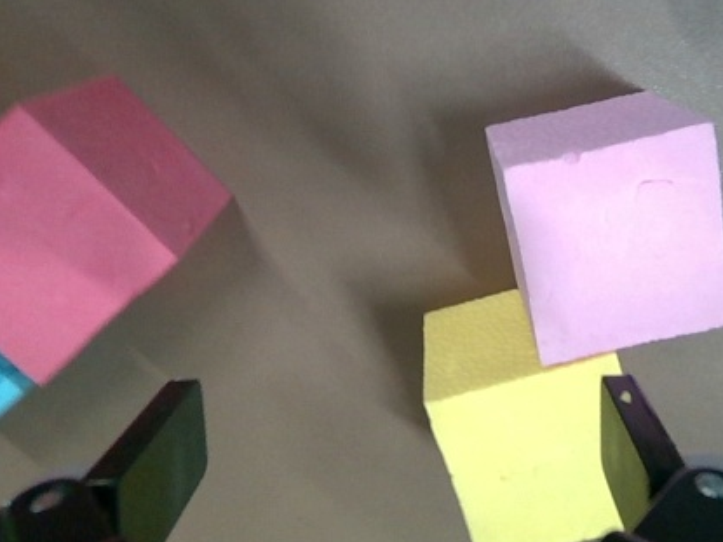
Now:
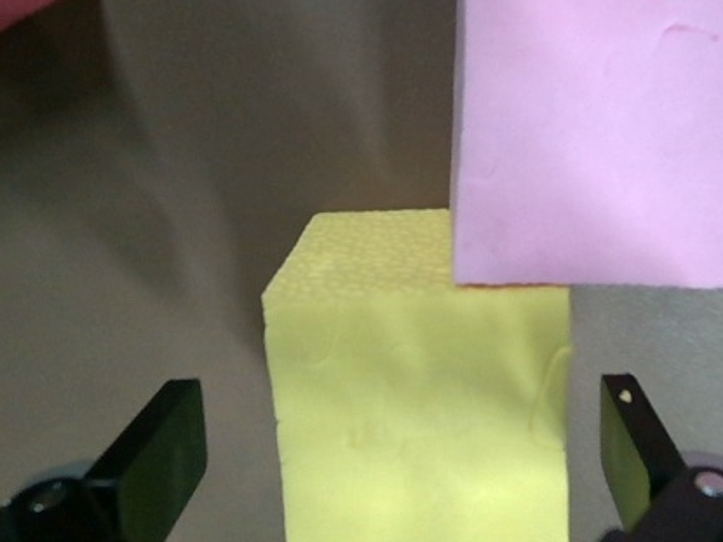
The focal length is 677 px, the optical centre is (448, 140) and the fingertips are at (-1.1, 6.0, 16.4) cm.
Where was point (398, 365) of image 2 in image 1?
[521, 423]
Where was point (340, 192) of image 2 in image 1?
[437, 288]
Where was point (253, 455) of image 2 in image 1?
[435, 496]
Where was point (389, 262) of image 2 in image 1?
[493, 352]
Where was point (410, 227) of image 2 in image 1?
[496, 314]
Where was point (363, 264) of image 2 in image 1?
[477, 358]
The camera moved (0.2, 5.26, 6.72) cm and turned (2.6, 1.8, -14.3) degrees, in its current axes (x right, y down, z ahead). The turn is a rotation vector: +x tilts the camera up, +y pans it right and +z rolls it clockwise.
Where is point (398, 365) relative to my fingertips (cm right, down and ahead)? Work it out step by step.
Same point in image 1: (521, 423)
Lens distortion: small
With the camera's turn undone = (521, 423) rotated by (-2.6, -1.8, 14.3) degrees = (424, 466)
Parallax in y = 466 − 365 = 101 px
Pixels from centre = 466 − 140 = 326 px
Depth = (focal length × move down − pixels from centre × move ahead) / parallax = (677 × 5.26 − 326 × 6.72) / 101 = (3561.02 − 2190.72) / 101 = 1370.3 / 101 = 13.6 cm
Right of the camera = (x − centre x) × depth / focal length = (398 − 448) × 13.6 / 677 = -1.0 cm
Down from the camera = (y − centre y) × depth / focal length = (365 − 140) × 13.6 / 677 = 4.5 cm
Offset = (right, down, depth) − fingertips = (-1.0, 4.5, 13.6) − (-1.1, 6.0, 16.4) = (0.1, -1.5, -2.8) cm
Between the fingers? maybe
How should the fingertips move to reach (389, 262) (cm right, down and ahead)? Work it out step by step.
Same point in image 1: (493, 352)
Lens distortion: small
With the camera's turn undone = (493, 352) rotated by (-2.6, -1.8, 14.3) degrees = (414, 388)
Parallax in y = 388 − 262 = 126 px
Pixels from centre = 388 − 140 = 248 px
Depth = (focal length × move down − pixels from centre × move ahead) / parallax = (677 × 5.26 − 248 × 6.72) / 126 = (3561.02 − 1666.56) / 126 = 1894.46 / 126 = 15.0 cm
Right of the camera = (x − centre x) × depth / focal length = (389 − 448) × 15.0 / 677 = -1.3 cm
Down from the camera = (y − centre y) × depth / focal length = (262 − 140) × 15.0 / 677 = 2.7 cm
Offset = (right, down, depth) − fingertips = (-1.3, 2.7, 15.0) − (-1.1, 6.0, 16.4) = (-0.2, -3.3, -1.4) cm
Between the fingers? no
